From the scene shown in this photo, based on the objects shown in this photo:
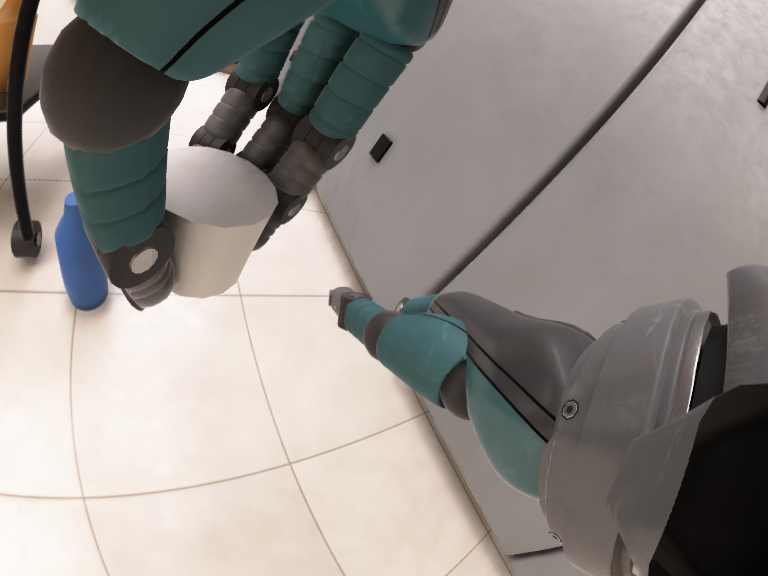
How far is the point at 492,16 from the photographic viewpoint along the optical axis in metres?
0.520

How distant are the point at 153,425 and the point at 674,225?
3.152ft

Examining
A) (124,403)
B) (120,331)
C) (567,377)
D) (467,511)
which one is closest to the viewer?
(567,377)

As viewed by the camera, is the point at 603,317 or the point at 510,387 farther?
the point at 603,317

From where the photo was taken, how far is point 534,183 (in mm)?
507

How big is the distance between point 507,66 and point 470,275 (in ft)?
1.685

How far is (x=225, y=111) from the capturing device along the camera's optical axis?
8.1cm

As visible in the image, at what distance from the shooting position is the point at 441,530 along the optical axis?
54.6 cm

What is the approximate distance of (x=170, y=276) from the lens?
62 millimetres

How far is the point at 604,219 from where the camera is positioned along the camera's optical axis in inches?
16.04

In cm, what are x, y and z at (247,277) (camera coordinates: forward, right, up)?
(73.4, -36.5, 2.8)

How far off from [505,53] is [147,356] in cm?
104.0

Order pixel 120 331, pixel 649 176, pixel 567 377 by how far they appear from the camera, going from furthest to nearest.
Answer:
pixel 120 331
pixel 649 176
pixel 567 377

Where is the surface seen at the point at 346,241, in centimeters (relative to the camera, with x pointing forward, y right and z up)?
(93.1, -12.0, 14.8)

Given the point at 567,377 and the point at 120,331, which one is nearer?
the point at 567,377

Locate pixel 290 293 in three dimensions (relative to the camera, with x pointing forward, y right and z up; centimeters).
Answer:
(79.1, -25.8, -1.5)

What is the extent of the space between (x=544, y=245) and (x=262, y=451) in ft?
2.185

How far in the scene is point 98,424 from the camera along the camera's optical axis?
304 millimetres

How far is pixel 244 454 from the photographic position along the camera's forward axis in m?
0.455

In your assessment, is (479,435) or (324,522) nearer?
(479,435)

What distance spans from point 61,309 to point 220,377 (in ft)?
1.323

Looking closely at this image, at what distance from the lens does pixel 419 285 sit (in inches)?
28.12

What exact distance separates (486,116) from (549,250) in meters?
0.341
